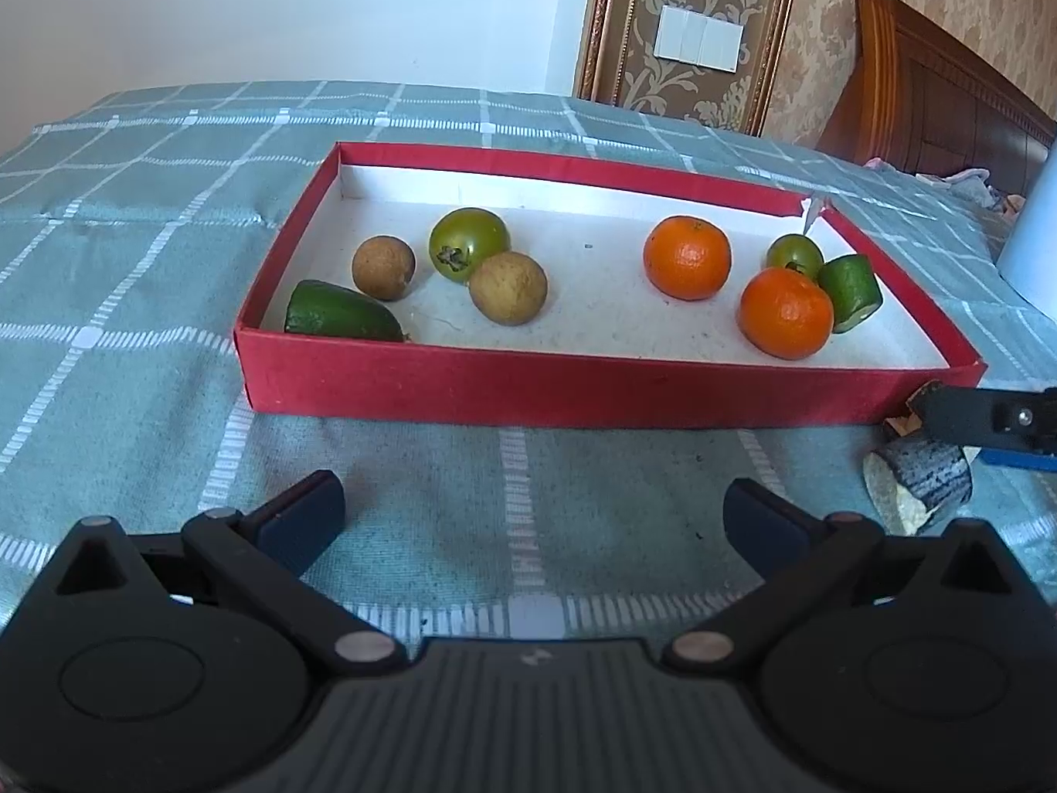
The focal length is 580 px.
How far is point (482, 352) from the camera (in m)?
0.163
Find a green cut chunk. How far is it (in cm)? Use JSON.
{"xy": [850, 293], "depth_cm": 25.6}
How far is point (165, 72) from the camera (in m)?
0.638
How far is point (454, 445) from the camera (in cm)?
17.7
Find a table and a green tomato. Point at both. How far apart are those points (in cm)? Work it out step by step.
Table: at (126, 285), depth ≈ 21.5 cm
Green tomato: at (470, 243), depth ≈ 23.0 cm
Difference in the image plane ≈ 16.1 cm
Depth difference = 23.0 − 21.5 = 1.5 cm
Straight-line distance = √(difference in the image plane² + depth difference²) = √(16.1² + 1.5²) = 16.2 cm
